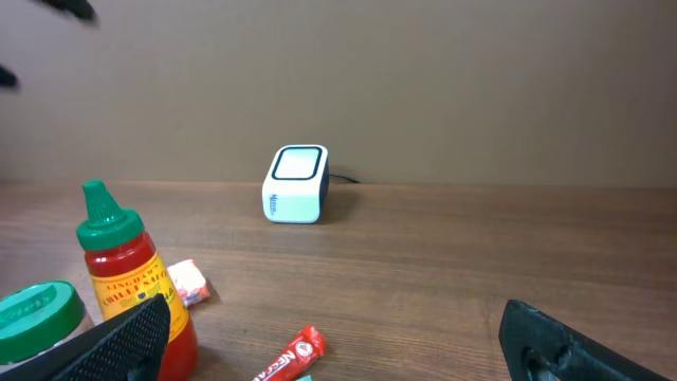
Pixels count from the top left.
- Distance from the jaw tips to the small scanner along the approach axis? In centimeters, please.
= 40.9
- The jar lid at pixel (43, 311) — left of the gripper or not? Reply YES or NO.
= YES
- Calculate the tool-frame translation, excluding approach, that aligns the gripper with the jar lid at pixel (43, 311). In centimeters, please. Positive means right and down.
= (-22.5, 12.3)
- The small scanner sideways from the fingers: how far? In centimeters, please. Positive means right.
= -6.0
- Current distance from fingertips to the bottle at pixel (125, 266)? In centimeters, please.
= 20.6
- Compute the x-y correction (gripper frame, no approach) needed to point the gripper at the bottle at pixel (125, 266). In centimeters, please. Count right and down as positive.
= (-14.8, 7.7)
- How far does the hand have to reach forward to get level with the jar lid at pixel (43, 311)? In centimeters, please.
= 12.6
